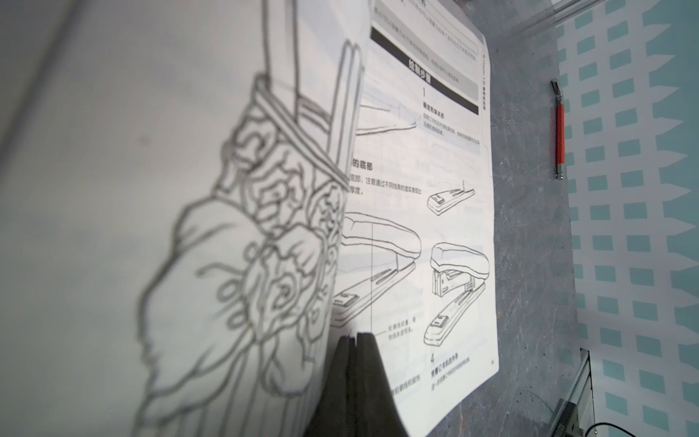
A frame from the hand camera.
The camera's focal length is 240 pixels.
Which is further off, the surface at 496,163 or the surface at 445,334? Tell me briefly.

The surface at 496,163 is the more distant one.

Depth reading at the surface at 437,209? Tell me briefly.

Somewhere near 148 mm.

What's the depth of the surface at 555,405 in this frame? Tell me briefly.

Approximately 330 mm.

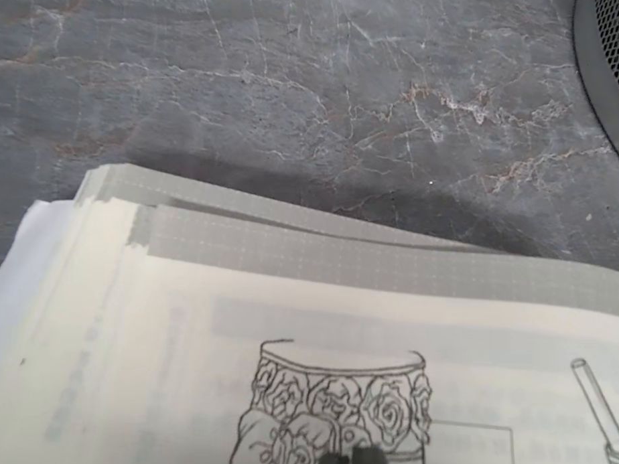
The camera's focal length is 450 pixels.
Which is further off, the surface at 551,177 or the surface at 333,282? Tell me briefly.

The surface at 551,177 is the more distant one.

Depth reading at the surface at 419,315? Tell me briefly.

Somewhere near 117 mm.

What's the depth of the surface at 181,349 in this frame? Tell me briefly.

Approximately 113 mm.

